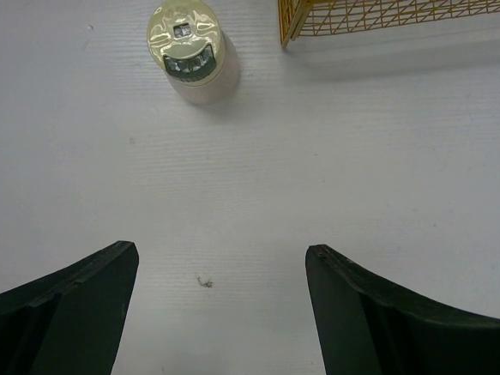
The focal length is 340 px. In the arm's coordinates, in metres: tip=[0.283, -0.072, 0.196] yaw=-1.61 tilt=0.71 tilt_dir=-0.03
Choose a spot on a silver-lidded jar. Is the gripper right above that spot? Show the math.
Silver-lidded jar: at (189, 45)
Going straight down, the gripper lands at: (229, 196)
Offset right in the image: about -0.023 m
Offset up in the image: about 0.107 m
Image right, in the arm's axes = (cos(yaw), sin(yaw)) = (cos(-1.61), sin(-1.61)) = (-0.039, -0.999)
Image up, in the arm's axes = (-sin(yaw), cos(yaw)) = (0.999, -0.039)
Move = offset right * image right + offset up * image up = -0.023 * (-0.039, -0.999) + 0.107 * (0.999, -0.039) = (0.108, 0.019) m
New position = tip + move = (0.283, -0.072) + (0.108, 0.019) = (0.391, -0.053) m
Length of the move = sqrt(0.108^2 + 0.019^2) = 0.110 m
Lined up (within 0.02 m)? 0.110 >= 0.02, so no
